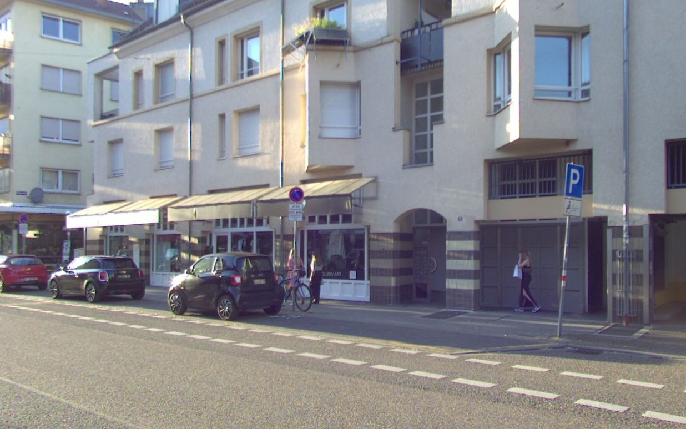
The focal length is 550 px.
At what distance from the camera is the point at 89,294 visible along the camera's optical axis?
17010mm

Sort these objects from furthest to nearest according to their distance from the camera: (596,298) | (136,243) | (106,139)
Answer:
(106,139) → (136,243) → (596,298)

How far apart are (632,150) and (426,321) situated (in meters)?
5.75

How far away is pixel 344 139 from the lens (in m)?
16.6

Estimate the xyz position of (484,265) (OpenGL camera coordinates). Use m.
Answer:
(3.93, -1.37, -15.28)

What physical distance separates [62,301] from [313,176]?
933cm

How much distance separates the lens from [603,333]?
34.7 ft

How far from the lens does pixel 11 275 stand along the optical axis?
838 inches

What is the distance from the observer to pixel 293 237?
18.1m

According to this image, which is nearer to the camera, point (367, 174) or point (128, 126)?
point (367, 174)

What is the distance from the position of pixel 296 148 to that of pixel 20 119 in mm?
23627

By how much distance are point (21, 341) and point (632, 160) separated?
1223cm

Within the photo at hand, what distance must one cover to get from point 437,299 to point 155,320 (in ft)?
25.9

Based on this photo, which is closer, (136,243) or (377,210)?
(377,210)

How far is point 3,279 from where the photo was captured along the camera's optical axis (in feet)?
69.8

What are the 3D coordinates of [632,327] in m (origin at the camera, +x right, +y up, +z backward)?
(5.90, -2.23, -11.12)

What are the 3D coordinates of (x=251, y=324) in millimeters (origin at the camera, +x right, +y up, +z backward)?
(-2053, -2397, -12318)

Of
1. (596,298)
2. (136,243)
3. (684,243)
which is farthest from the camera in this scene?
(136,243)

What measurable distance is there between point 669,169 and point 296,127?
10.8 metres

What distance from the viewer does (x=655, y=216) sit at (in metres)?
11.8

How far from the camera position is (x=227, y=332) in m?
11.0

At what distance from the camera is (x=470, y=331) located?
36.6 feet

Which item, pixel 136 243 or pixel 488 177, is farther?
pixel 136 243
